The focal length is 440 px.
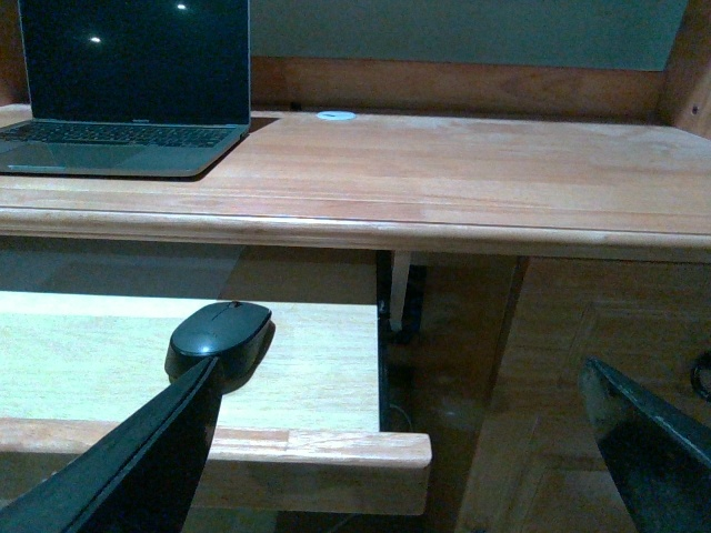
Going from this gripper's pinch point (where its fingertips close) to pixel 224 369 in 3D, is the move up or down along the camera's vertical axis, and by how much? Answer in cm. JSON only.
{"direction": "down", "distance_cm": 4.2}

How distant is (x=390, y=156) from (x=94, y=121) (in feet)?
1.44

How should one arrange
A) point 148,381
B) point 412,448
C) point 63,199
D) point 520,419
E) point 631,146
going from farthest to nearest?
point 631,146 → point 520,419 → point 63,199 → point 148,381 → point 412,448

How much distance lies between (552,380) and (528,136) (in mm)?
368

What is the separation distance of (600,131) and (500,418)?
469mm

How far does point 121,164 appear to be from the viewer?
1.475 ft

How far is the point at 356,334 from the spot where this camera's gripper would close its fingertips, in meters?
0.25

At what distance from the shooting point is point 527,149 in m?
0.58

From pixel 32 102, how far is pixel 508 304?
0.69 m

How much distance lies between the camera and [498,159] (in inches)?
20.86

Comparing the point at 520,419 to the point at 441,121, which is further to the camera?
the point at 441,121

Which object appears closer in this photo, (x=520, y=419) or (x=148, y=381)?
(x=148, y=381)

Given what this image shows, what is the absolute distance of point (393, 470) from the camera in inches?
9.21

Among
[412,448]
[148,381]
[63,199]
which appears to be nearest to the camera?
[412,448]

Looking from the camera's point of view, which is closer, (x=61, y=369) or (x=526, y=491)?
(x=61, y=369)

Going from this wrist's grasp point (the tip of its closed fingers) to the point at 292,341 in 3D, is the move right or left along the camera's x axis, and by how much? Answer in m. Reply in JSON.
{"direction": "left", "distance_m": 0.057}

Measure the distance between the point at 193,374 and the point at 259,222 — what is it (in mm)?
276

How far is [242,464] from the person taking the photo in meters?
0.23

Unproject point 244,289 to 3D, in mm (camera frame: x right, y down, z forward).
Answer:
(-101, 16, 404)

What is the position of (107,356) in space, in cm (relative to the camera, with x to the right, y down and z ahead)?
(-18.3, 6.3, 32.2)

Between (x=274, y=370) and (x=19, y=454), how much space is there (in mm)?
148

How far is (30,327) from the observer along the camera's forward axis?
1.155 feet

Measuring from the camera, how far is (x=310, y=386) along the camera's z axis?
0.990 ft

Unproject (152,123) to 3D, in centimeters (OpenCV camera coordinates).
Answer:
(-28.1, -20.5, 60.8)

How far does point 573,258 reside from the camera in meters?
0.37

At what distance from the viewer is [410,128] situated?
66.5 cm

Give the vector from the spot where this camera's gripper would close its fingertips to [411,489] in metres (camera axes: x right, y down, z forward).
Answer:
(0.023, 0.096, 0.140)
